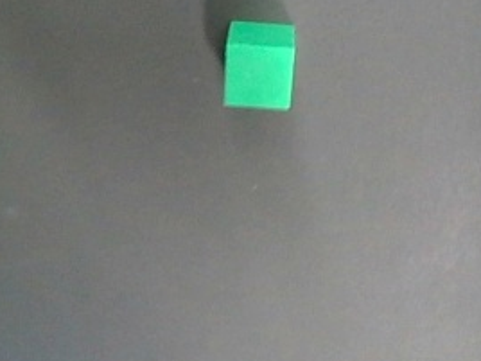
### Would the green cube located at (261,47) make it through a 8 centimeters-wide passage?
Yes.

